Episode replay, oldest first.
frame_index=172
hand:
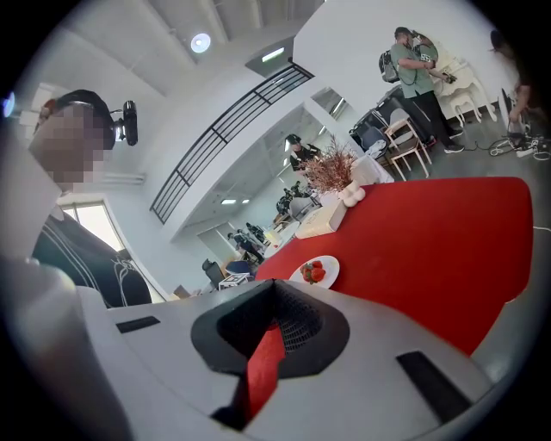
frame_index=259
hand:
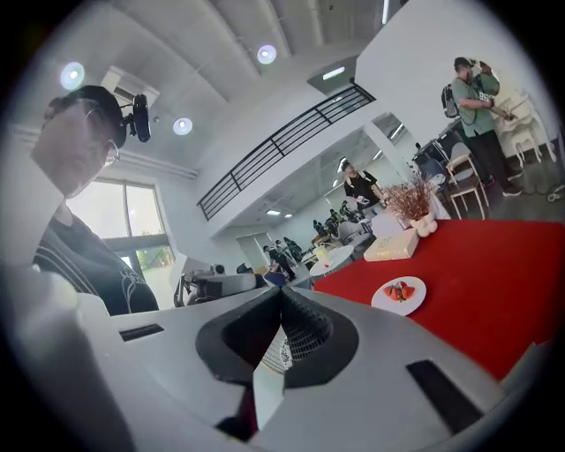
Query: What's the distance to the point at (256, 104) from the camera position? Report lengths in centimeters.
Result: ~309 cm
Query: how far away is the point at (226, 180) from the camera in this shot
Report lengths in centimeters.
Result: ~356 cm
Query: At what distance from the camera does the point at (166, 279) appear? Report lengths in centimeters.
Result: ~231 cm
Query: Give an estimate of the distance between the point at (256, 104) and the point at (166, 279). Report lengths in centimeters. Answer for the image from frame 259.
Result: ~520 cm
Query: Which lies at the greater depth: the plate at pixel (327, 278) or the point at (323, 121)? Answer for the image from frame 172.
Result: the point at (323, 121)
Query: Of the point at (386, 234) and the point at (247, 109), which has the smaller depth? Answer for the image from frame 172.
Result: the point at (386, 234)
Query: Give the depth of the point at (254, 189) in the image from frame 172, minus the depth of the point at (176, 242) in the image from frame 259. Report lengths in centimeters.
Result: 244 cm
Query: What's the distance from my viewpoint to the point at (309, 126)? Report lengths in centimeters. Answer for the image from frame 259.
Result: ~293 cm
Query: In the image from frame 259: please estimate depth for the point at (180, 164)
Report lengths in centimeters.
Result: ~355 cm
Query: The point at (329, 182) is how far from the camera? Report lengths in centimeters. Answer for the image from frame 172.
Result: ~44 cm
